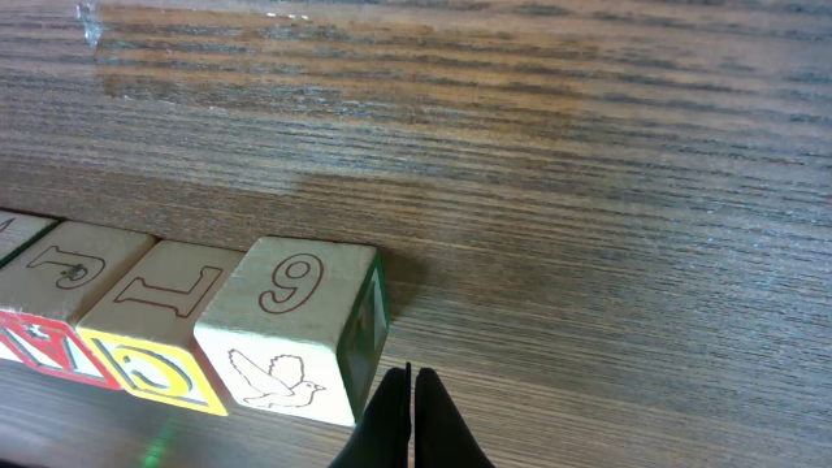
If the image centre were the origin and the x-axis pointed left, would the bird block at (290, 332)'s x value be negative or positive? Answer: positive
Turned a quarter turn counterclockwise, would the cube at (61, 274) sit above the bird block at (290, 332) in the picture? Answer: no
